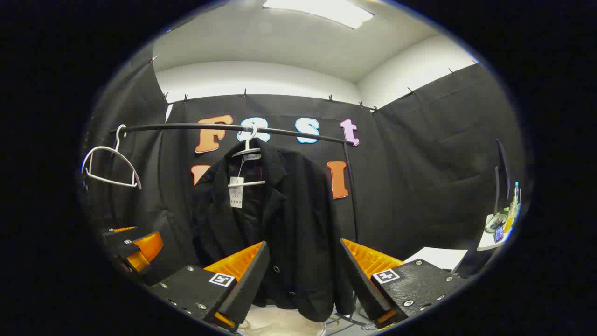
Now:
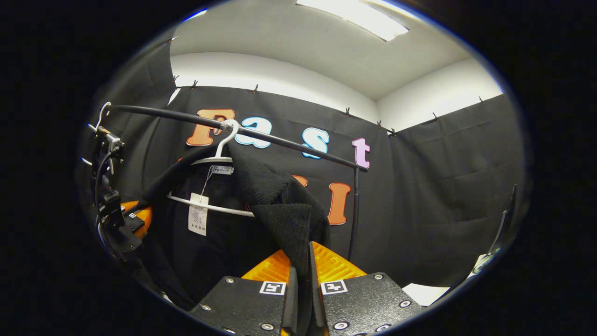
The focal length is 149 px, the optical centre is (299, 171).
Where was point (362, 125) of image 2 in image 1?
[346, 108]
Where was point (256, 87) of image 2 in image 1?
[245, 91]
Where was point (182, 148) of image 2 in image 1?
[192, 157]
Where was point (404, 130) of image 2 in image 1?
[385, 106]
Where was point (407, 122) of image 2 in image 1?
[387, 98]
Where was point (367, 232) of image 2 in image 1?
[371, 201]
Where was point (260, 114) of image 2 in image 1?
[254, 114]
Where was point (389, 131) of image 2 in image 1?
[371, 109]
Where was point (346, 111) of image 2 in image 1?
[329, 98]
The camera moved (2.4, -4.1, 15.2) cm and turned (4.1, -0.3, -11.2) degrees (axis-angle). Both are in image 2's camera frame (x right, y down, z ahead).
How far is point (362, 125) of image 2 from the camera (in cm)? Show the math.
In image 1: (346, 108)
Lens distortion: too large to triangulate
Depth: about 115.1 cm
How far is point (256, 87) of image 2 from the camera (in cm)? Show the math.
In image 1: (245, 91)
Lens distortion: too large to triangulate
Depth: about 94.1 cm
